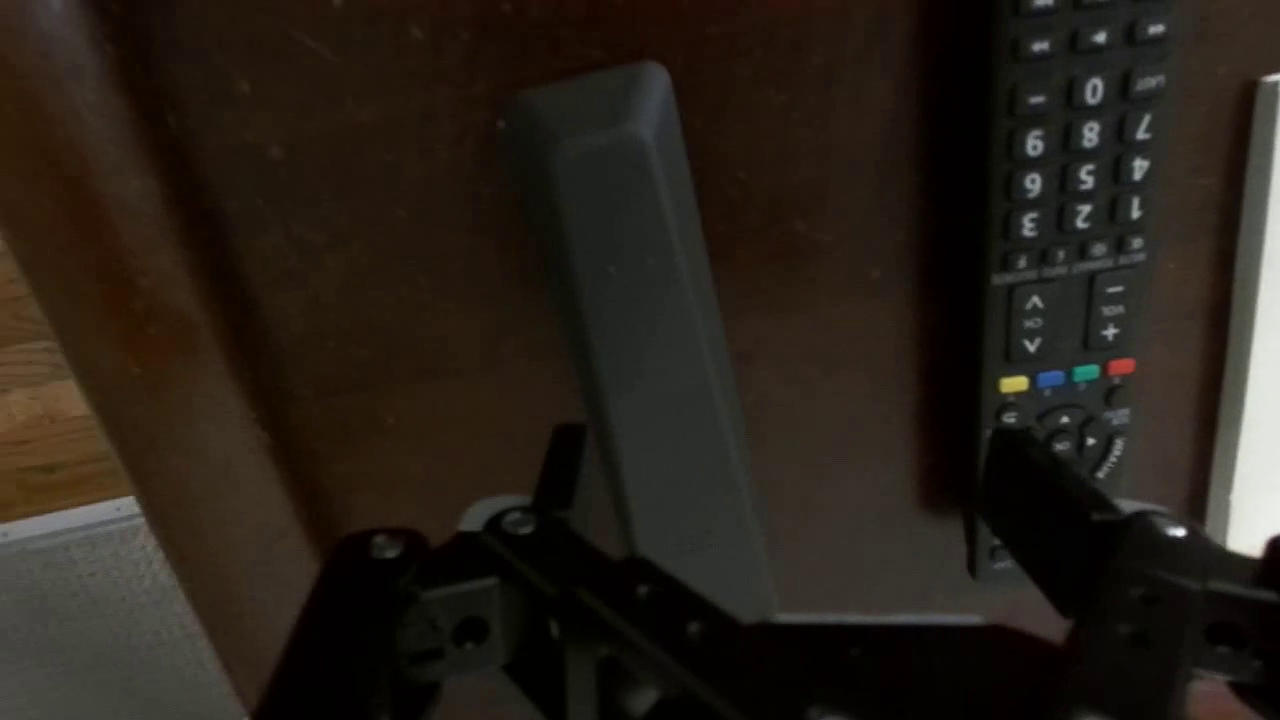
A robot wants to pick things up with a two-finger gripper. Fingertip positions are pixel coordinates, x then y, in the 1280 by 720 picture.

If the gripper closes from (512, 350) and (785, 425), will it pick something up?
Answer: Yes

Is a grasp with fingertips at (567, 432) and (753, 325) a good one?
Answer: Yes

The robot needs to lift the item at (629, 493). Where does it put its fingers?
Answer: [[547, 401], [763, 347]]

